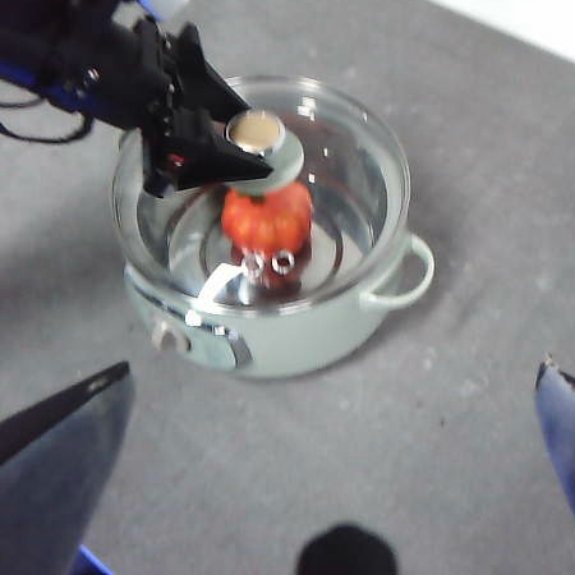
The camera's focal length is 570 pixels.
Compare the lid at (x=348, y=166) and the orange-red pumpkin at (x=267, y=220): which one is farther from the gripper's fingertips? The lid.
is the robot's hand on the left or right of the pot at (x=302, y=332) in this shot? Right.
Is the pot at (x=302, y=332) located up or down from the lid at (x=348, y=166), as seen in the picture? Down.
Does a 0.16 metres forward stroke of the gripper leave the fingertips short of the pot at (x=302, y=332)? Yes or no? Yes.
